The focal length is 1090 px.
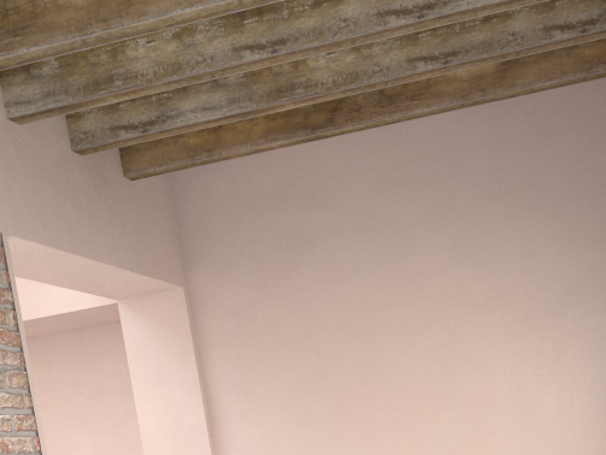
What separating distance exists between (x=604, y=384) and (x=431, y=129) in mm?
1568

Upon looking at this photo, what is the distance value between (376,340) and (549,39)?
1.85 metres

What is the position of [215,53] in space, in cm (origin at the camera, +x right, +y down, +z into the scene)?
(-32, -60, 439)

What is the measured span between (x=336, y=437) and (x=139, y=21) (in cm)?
265

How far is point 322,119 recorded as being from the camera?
5.38 m

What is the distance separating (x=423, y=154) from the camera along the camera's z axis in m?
5.90

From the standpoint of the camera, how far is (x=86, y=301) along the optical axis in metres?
6.26

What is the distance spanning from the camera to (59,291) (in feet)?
20.7

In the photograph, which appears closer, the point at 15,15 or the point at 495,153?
the point at 15,15

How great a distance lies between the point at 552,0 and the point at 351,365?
2.09 meters

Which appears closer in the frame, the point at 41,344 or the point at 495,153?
the point at 495,153

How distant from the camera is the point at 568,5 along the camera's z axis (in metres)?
4.62

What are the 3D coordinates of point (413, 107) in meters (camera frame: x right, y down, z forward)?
(0.51, -0.52, 5.28)

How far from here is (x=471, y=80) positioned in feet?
17.2

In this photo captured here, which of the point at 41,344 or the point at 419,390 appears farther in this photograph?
the point at 41,344

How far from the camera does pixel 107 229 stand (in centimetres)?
526

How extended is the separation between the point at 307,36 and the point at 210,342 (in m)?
2.21

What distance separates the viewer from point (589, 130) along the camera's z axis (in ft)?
18.7

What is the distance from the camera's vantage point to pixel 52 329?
6.81 meters

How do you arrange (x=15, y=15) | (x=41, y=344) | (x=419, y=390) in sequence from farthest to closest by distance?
(x=41, y=344), (x=419, y=390), (x=15, y=15)

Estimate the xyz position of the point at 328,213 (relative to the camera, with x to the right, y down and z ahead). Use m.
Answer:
(0.13, -0.06, 5.98)

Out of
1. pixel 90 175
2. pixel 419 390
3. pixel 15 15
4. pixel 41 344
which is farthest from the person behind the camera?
pixel 41 344

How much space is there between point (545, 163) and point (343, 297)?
1.22 metres
